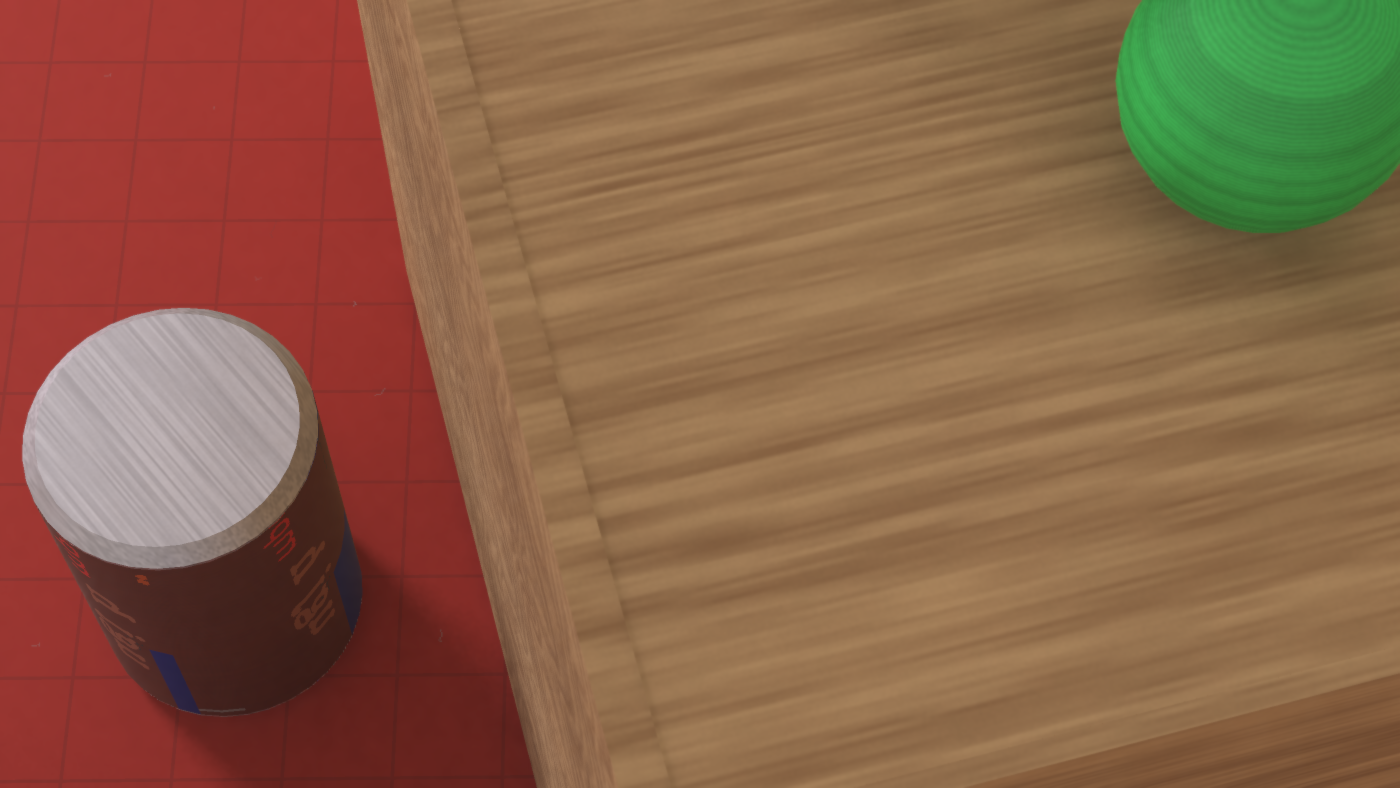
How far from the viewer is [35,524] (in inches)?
27.97

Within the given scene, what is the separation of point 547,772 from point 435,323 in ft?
0.393

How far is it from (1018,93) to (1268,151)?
0.057 metres

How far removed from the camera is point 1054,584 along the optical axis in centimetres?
35.6

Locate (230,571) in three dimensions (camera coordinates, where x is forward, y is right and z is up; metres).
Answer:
(0.600, -0.117, -0.044)

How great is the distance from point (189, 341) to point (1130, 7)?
29.6 centimetres

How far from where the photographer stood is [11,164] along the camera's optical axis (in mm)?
770

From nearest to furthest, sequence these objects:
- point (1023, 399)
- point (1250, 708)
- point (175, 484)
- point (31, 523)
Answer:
point (1250, 708)
point (1023, 399)
point (175, 484)
point (31, 523)

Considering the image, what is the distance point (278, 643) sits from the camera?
64.7 cm

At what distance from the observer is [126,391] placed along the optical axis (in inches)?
23.91

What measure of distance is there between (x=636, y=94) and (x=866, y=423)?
7.1 cm

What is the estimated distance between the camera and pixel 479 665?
2.267 ft

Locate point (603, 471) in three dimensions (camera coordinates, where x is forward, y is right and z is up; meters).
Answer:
(0.363, -0.015, -0.012)

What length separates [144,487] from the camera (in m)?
0.595

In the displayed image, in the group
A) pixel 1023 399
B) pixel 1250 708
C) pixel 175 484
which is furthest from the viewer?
pixel 175 484

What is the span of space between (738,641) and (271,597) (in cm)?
29.8

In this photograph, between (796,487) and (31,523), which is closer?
(796,487)

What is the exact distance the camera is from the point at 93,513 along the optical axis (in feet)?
1.939

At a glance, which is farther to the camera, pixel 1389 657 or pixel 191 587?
pixel 191 587

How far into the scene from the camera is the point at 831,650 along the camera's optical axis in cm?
35.0

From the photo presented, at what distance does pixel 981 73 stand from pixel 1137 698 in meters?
0.111

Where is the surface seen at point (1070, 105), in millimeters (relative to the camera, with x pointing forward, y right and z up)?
(396, 61, 48)

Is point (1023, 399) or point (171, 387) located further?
point (171, 387)
